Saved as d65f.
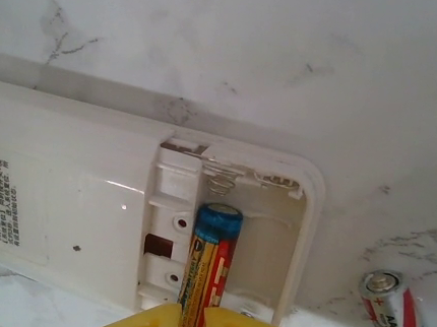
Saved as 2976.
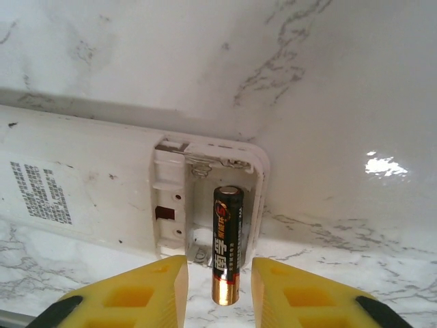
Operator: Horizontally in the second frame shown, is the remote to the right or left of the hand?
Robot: Left
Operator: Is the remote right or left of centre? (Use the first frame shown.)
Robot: Left
